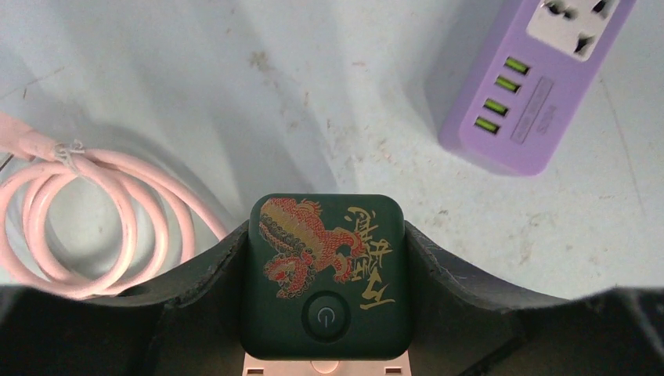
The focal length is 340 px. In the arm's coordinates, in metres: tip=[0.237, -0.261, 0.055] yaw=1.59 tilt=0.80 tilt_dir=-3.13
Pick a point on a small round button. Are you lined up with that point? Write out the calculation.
Small round button: pixel (326, 316)
Spot straight below the gripper: (328, 228)
Gap right in the image ≈ 0.000 m
Gap up in the image ≈ -0.018 m
Image right, in the arm's axes = (cos(yaw), sin(yaw)) = (cos(1.59), sin(1.59)) = (-0.019, 1.000)
Image up, in the arm's axes = (-sin(yaw), cos(yaw)) = (-1.000, -0.019)
Move = gap right × image right + gap up × image up = 0.000 × (-0.019, 1.000) + (-0.018) × (-1.000, -0.019) = (0.018, 0.000) m
New position = tip + move = (0.237, -0.261) + (0.018, 0.000) = (0.255, -0.261) m
Length of the move = √(0.018² + 0.000²) = 0.018 m
Lined up (within 0.02 m)? 0.018 < 0.02, so yes
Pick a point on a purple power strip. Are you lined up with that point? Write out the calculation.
Purple power strip: pixel (503, 132)
Spot straight below the gripper: (328, 228)
Gap right in the image ≈ 0.086 m
Gap up in the image ≈ 0.043 m
Image right, in the arm's axes = (cos(yaw), sin(yaw)) = (cos(1.59), sin(1.59)) = (-0.019, 1.000)
Image up, in the arm's axes = (-sin(yaw), cos(yaw)) = (-1.000, -0.019)
Move = gap right × image right + gap up × image up = 0.086 × (-0.019, 1.000) + 0.043 × (-1.000, -0.019) = (-0.045, 0.085) m
New position = tip + move = (0.237, -0.261) + (-0.045, 0.085) = (0.192, -0.176) m
Length of the move = √((-0.045)² + 0.085²) = 0.096 m
Lined up (within 0.02 m)? 0.096 ≥ 0.02, so no
